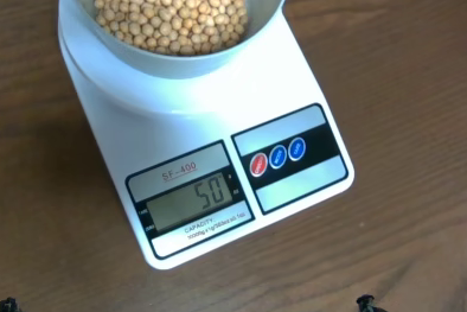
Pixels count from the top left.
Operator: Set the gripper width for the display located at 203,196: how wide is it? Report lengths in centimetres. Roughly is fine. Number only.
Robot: 2
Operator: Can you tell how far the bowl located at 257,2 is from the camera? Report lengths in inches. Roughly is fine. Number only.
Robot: 9
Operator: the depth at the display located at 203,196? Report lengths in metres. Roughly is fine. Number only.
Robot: 0.24
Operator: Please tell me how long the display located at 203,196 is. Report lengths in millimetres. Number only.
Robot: 51
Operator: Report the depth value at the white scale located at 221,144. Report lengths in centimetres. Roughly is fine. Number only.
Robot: 25
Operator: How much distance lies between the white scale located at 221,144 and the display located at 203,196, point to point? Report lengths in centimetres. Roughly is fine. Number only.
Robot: 4
